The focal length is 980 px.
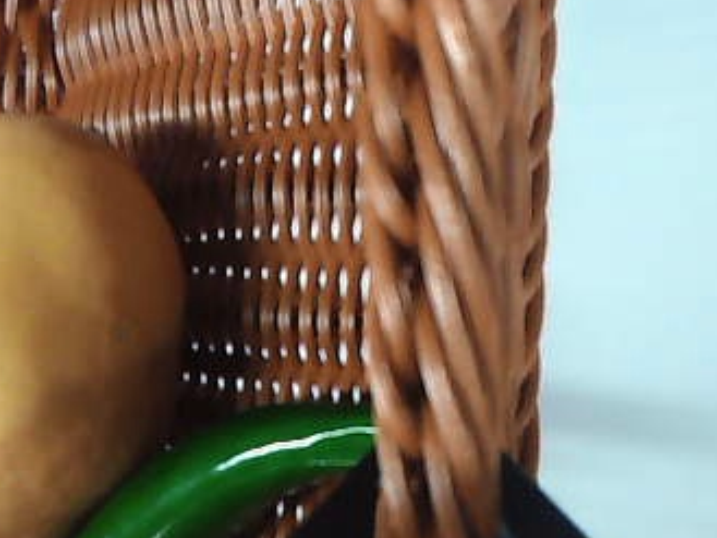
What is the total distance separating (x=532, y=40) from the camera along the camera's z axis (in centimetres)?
11.0

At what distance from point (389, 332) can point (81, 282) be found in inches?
3.37

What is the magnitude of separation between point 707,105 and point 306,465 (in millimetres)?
192

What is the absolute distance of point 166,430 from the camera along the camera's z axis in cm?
19.5

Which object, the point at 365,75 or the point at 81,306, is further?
the point at 81,306

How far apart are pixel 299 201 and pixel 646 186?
0.475 feet

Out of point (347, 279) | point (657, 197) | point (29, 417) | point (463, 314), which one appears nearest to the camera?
point (463, 314)

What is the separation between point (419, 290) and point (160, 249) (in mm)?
96

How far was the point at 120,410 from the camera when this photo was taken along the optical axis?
179mm

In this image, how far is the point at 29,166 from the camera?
17.8cm

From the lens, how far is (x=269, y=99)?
0.204m

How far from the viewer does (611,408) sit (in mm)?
285

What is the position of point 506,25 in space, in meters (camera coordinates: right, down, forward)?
(0.016, -0.026, 0.104)

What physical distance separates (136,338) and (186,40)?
75mm

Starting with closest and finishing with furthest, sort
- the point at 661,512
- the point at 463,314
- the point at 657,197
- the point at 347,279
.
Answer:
the point at 463,314 → the point at 347,279 → the point at 661,512 → the point at 657,197

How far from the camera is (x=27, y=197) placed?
0.573 feet

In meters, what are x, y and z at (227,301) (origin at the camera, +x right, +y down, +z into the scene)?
(-0.027, 0.007, 0.208)

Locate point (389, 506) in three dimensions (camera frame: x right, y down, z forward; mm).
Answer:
(3, 25, 104)

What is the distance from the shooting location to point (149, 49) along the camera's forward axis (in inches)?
9.06

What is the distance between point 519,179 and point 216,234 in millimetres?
115

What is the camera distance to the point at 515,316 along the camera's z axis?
112 millimetres

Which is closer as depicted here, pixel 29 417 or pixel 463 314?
pixel 463 314

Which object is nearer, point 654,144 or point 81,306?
point 81,306
